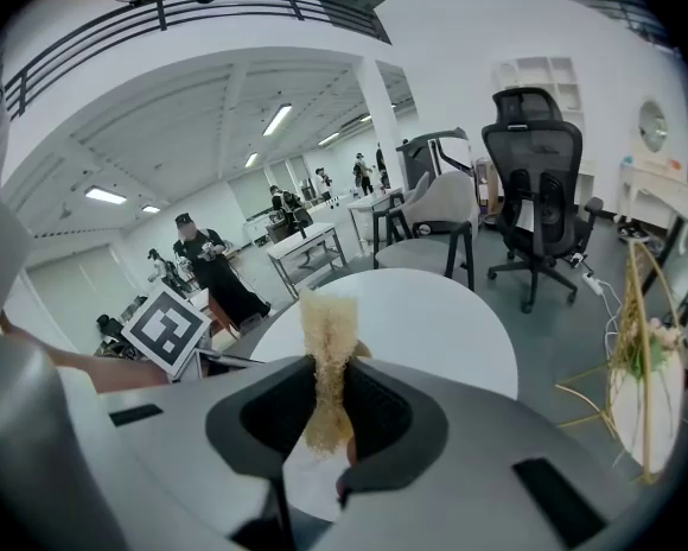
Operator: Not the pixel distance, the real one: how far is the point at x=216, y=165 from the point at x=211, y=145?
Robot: Approx. 1.3 m.
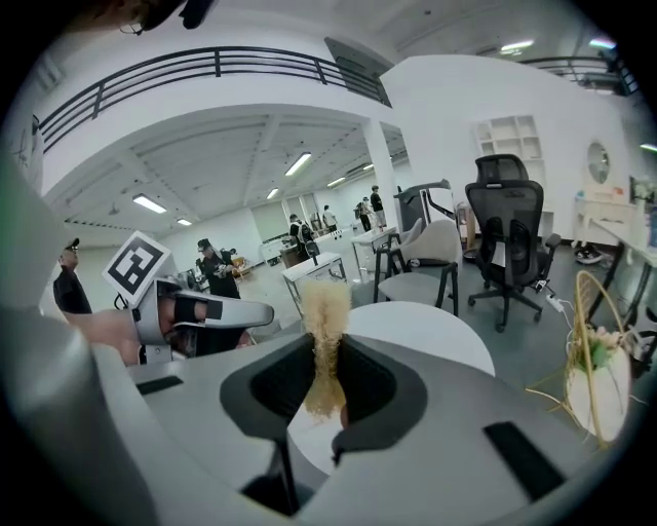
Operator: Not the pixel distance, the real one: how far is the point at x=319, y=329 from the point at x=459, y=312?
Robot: Approx. 1.6 m.
